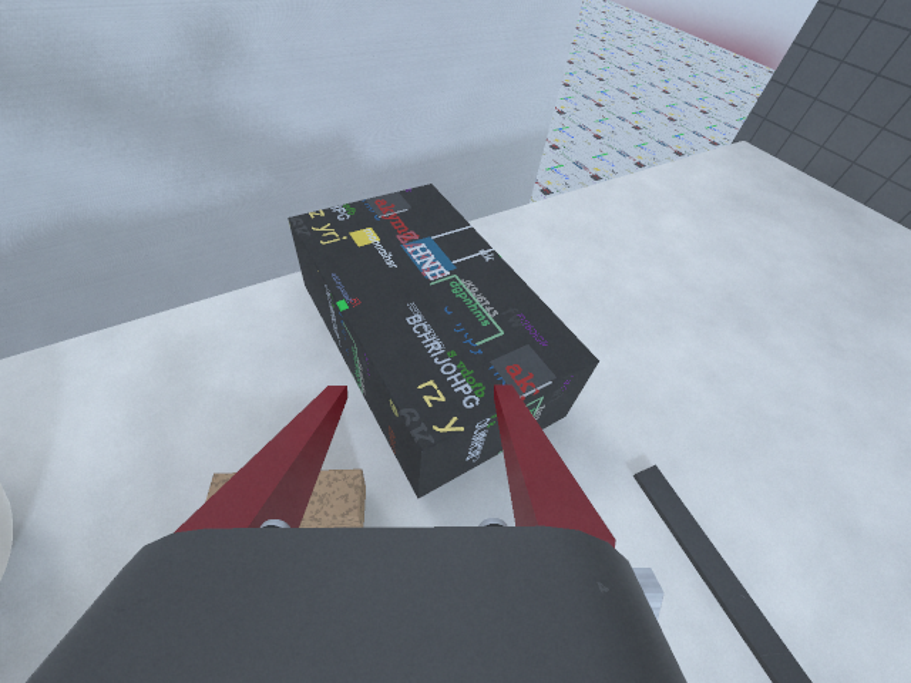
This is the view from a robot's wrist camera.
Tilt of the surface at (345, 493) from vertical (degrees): 90°
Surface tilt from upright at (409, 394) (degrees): 90°
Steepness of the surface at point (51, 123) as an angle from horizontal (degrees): 90°
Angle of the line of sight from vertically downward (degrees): 39°
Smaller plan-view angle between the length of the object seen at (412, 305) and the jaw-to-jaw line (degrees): 60°
